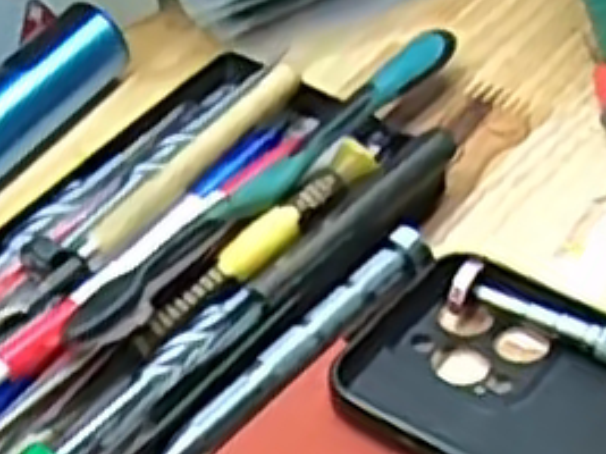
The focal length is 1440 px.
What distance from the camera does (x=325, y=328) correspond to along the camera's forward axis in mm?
425

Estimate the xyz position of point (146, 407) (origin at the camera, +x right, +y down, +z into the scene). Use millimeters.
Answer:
(-45, 52, 412)

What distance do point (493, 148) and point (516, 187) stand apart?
0.057 feet

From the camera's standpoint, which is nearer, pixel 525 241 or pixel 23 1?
pixel 525 241

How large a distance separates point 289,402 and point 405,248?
0.063 meters

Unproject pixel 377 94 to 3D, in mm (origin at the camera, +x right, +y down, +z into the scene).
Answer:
(25, -44, 481)

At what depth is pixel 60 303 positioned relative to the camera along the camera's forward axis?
420mm

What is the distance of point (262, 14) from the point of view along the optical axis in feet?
1.740

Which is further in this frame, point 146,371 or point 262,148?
point 262,148

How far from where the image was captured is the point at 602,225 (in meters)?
0.457

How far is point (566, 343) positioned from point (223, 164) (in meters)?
0.125

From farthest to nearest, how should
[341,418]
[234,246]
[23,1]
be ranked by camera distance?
[23,1], [234,246], [341,418]

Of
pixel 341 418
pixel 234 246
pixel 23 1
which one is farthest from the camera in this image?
pixel 23 1

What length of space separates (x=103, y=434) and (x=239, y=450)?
0.128 ft

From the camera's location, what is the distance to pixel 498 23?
21.53 inches

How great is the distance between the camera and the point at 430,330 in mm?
430

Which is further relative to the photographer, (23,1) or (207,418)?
(23,1)

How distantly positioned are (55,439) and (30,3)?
18.2 centimetres

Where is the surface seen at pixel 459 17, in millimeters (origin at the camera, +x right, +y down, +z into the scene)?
(59, -80, 552)

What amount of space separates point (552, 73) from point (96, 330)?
20.2cm

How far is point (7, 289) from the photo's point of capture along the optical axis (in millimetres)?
440

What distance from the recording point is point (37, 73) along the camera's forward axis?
506 millimetres

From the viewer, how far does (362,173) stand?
45.9cm
